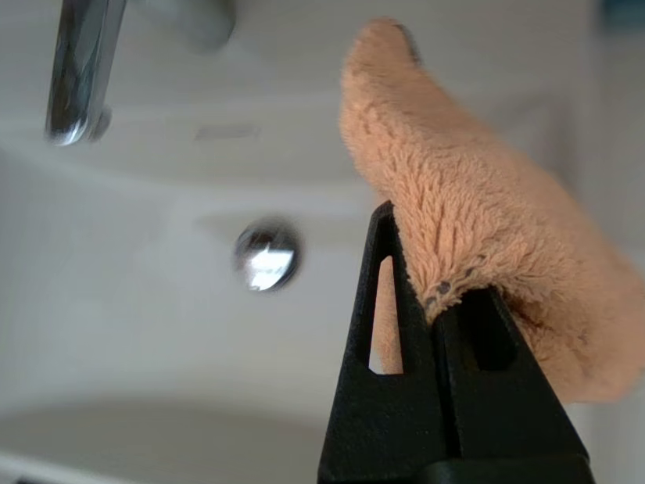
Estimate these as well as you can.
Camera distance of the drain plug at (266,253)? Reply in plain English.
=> It's about 54.3 cm away.
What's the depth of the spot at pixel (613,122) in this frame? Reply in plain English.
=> Roughly 33.9 cm.
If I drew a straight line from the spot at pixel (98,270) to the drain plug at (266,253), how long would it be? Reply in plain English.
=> Approximately 21.5 cm.
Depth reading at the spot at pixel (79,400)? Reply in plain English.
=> Estimated at 59.1 cm.
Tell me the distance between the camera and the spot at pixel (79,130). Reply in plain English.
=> It's roughly 33.6 cm from the lens.
